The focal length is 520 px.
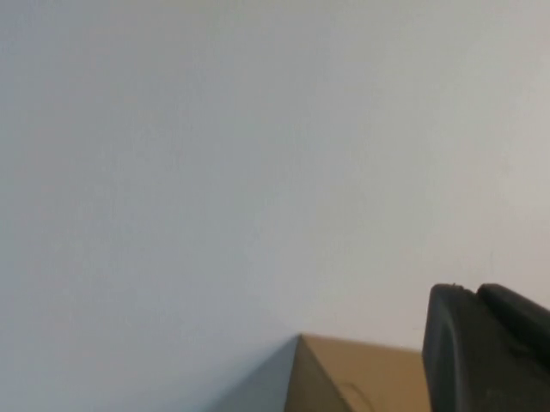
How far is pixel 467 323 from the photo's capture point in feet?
0.316

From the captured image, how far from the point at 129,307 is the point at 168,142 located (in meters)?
0.180

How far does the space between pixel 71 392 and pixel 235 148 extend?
0.311 m

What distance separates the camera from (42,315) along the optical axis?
21.05 inches

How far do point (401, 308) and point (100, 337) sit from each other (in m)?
0.347

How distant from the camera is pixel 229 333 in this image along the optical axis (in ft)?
1.934

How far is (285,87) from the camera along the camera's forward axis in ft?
1.755

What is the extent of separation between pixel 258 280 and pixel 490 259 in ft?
0.963

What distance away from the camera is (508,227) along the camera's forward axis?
64.8cm

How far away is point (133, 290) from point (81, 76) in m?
0.220

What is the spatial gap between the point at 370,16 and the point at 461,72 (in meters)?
0.123

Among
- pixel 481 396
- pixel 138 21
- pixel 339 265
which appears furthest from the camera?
pixel 339 265

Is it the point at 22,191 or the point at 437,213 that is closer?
the point at 22,191

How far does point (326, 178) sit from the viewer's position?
0.572 meters

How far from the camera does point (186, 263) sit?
1.828 feet

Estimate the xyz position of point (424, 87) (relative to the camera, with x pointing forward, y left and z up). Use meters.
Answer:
(0.573, -0.160, 0.134)

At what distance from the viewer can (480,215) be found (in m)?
0.633

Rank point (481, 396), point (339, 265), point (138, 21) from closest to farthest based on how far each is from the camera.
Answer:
point (481, 396)
point (138, 21)
point (339, 265)

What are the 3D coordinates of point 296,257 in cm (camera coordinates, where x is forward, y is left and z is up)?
(58.7, -2.1, -5.3)

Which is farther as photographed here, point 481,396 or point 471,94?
point 471,94

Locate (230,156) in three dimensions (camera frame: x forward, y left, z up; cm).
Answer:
(53.9, 4.8, 5.6)

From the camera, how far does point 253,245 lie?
0.571 metres
